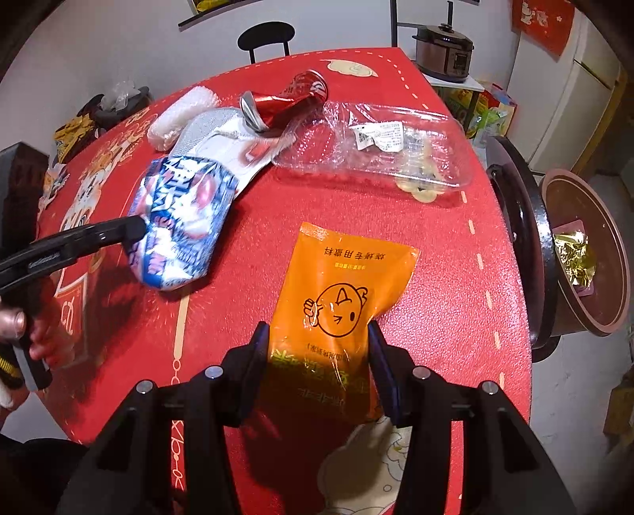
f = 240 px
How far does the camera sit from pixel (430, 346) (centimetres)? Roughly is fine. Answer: approx. 15 centimetres
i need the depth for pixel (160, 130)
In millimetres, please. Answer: approx. 268 millimetres
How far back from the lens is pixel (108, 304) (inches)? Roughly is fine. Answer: approx. 8 inches
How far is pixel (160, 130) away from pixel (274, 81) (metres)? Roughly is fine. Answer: approx. 0.21 metres
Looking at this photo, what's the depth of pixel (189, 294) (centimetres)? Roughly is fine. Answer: approx. 20 centimetres
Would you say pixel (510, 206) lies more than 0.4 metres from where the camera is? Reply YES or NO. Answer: NO
